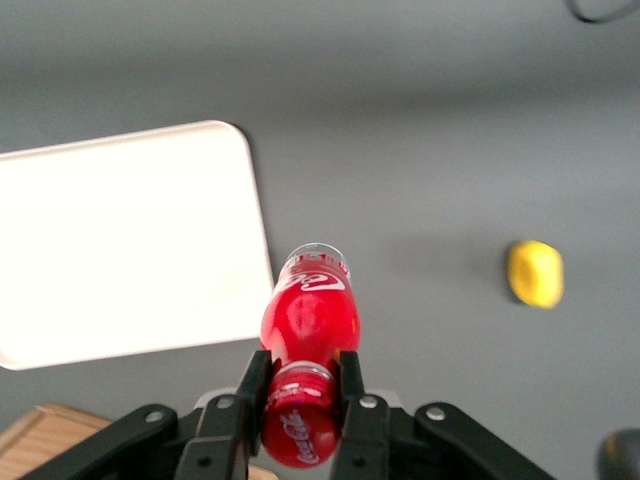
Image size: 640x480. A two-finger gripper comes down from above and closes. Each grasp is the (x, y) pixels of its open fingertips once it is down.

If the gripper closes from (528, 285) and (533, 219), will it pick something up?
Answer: No

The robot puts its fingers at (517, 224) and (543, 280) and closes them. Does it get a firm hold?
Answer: No

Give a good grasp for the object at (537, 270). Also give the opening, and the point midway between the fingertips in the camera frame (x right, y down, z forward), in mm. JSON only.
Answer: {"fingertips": [[503, 278], [559, 263]], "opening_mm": 72, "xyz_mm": [255, 38, 472]}

